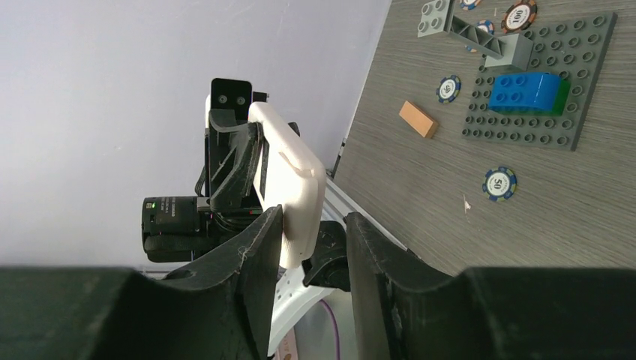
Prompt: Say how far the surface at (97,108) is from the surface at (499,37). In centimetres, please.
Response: approx. 61 centimetres

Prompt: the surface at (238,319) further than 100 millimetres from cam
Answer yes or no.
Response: no

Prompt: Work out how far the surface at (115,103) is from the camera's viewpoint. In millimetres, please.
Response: approx. 557 millimetres

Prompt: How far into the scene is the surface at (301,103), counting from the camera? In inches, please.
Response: approx. 27 inches

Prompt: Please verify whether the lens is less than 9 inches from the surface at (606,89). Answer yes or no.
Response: no

